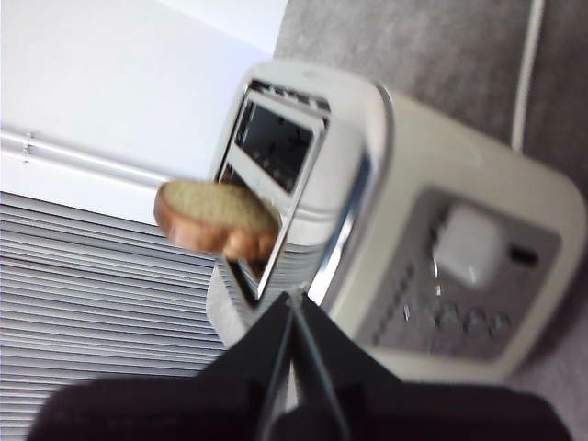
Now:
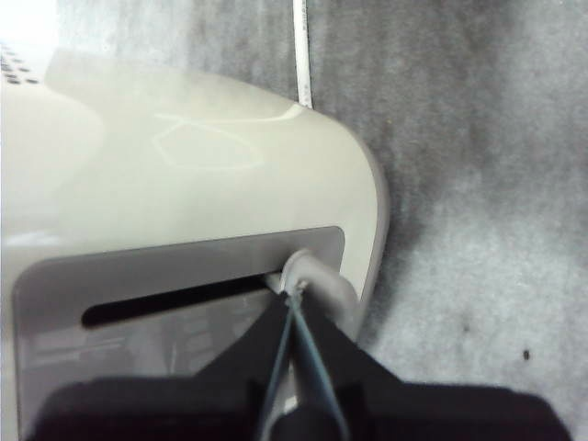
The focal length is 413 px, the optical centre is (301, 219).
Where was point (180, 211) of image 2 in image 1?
[492, 185]
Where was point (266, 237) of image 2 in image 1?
[527, 220]
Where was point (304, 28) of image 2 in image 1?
[527, 115]
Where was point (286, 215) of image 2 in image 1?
[539, 211]
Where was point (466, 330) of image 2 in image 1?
out of view
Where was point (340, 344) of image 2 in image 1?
on the gripper
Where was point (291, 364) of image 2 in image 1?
on the gripper
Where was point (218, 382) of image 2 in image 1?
on the gripper
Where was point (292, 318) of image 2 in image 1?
on the gripper
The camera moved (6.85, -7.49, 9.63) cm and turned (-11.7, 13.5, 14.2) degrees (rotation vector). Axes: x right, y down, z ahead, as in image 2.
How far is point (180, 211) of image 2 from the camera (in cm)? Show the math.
Same point in image 1: (492, 185)
Lens distortion: small
With the camera's turn undone = (492, 185) rotated by (11.7, -13.5, -14.2) degrees = (367, 70)
Shift in x = 367 − 180 = 187 px
Pixels from centre = 367 − 301 = 66 px
Depth = (focal length × move right − pixels from centre × move ahead) / shift = (413 × 6.85 − 66 × 9.63) / 187 = (2829.05 − 635.58) / 187 = 2193.47 / 187 = 11.7 cm
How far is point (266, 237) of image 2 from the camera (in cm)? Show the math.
Same point in image 1: (527, 220)
Lens distortion: small
With the camera's turn undone = (527, 220) rotated by (11.7, -13.5, -14.2) degrees = (403, 98)
Shift in y = 98 − 237 = -139 px
Pixels from centre = 98 − 219 = -121 px
Depth = (focal length × move down − pixels from centre × move ahead) / shift = (413 × (-7.49) − (-121) × 9.63) / (-139) = (-3093.37 − (-1165.23)) / (-139) = -1928.14 / (-139) = 13.9 cm
